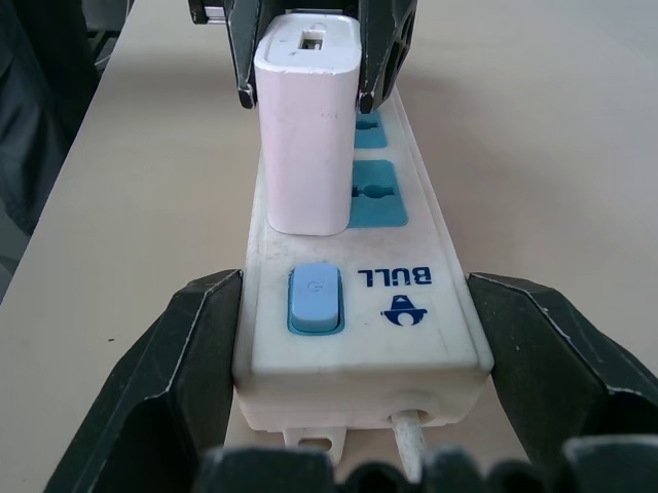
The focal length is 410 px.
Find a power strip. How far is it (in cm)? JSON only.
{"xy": [409, 348], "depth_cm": 8.6}
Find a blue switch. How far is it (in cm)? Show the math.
Pixel: (314, 310)
Opposite edges: (289, 298), (340, 298)
Apparent size = 340 − 289 = 51 px
Actual size ≈ 1.2 cm
Depth = focal length × actual size ÷ apparent size = 410 × 1.2 ÷ 51 = 9.6 cm
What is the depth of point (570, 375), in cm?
6.4
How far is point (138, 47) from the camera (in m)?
0.28
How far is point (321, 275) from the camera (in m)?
0.10
